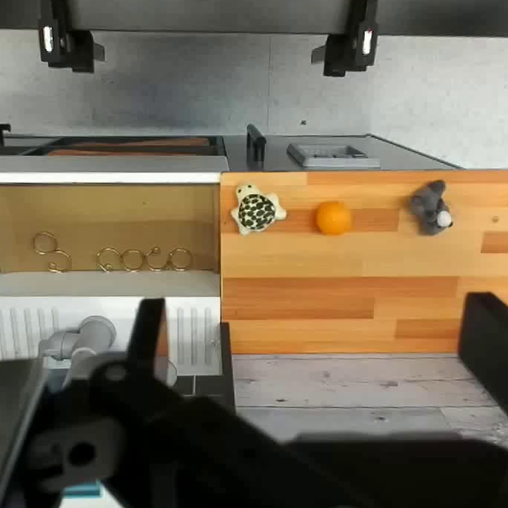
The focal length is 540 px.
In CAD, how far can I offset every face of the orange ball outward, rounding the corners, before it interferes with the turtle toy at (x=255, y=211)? 3.7 cm
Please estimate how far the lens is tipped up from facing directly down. 19 degrees
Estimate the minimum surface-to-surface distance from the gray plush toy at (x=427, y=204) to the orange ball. 7.5 cm
